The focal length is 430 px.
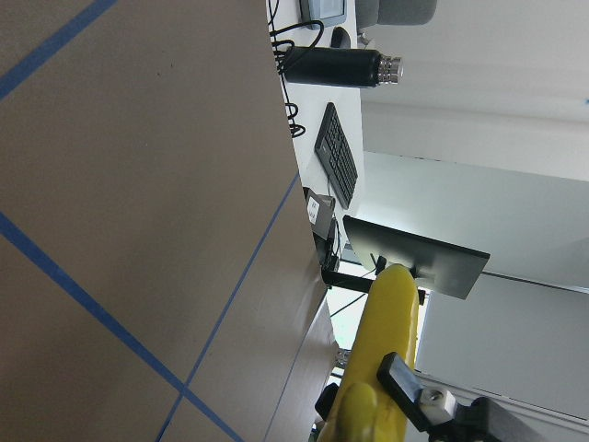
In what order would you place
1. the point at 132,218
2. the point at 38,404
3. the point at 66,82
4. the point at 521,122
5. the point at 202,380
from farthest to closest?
the point at 521,122, the point at 202,380, the point at 132,218, the point at 38,404, the point at 66,82

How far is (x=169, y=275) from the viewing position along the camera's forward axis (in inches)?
18.19

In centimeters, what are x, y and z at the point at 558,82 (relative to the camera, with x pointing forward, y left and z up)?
(222.9, -138.1, 73.6)

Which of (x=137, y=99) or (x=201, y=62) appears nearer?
(x=137, y=99)

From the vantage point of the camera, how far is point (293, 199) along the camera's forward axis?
29.56 inches

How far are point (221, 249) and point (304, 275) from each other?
0.368 m

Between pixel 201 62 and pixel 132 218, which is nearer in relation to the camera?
pixel 132 218

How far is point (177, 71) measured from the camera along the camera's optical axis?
41.0 cm

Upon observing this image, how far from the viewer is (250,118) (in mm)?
559

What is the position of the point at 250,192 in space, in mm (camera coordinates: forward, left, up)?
(599, 61, 42)

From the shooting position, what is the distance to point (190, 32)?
1.365ft

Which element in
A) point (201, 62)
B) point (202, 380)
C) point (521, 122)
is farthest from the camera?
point (521, 122)

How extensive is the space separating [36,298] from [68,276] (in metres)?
0.029

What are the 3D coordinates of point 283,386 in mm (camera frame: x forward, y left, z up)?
(906, 22, -347)

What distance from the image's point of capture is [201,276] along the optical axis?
52.2 centimetres

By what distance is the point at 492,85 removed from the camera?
234.6 centimetres

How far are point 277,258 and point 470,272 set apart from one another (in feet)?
1.622

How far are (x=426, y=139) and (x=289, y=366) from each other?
178.5cm

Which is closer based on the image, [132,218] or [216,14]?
[132,218]

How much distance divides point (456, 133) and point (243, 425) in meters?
2.048

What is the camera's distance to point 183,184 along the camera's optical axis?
453mm

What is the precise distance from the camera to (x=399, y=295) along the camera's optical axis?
0.922 ft

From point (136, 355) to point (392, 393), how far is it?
0.307m
